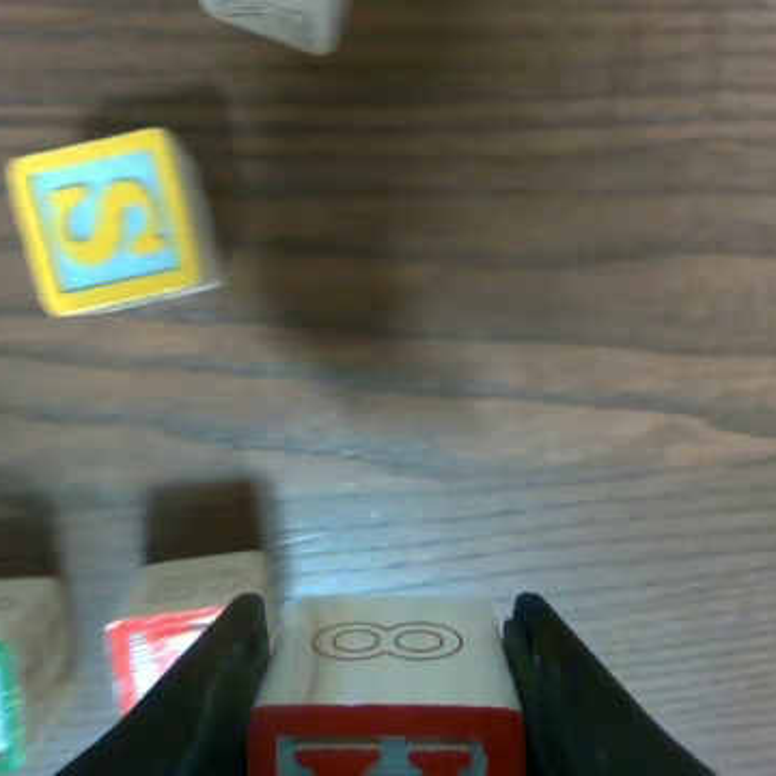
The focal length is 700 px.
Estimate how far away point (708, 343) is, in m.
0.175
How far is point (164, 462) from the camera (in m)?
0.167
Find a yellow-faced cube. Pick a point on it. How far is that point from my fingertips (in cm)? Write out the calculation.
Where the fingertips would meet: at (368, 636), depth ≈ 9.5 cm
Yellow-faced cube: at (108, 205), depth ≈ 13.0 cm
Ahead = object depth - fingertip depth = 13.0 - 9.5 = 3.5 cm
Right of the fingertips ≈ -4.9 cm
Down from the fingertips ≈ -6.8 cm
Total distance = √(ahead² + right² + down²) = √(3.5² + (-4.9)² + (-6.8)²) = 9.1 cm
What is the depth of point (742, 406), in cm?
17.8
